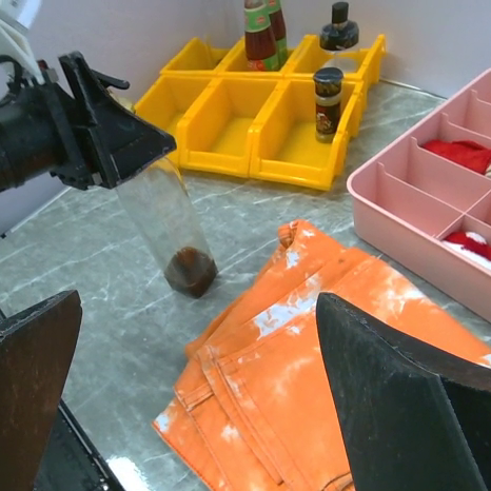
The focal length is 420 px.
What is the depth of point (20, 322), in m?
0.109
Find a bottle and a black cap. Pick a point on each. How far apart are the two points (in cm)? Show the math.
Bottle: at (259, 36), depth ≈ 66.5 cm
Black cap: at (336, 20), depth ≈ 62.5 cm
Difference across the image ≈ 11.3 cm
Depth difference = 66.5 − 62.5 = 4.0 cm
Distance = √(difference across the image² + depth difference²) = √(11.3² + 4.0²) = 12.0 cm
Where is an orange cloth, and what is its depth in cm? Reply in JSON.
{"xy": [250, 420], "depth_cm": 39.0}
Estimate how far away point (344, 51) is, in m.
0.642
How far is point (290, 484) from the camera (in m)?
0.342
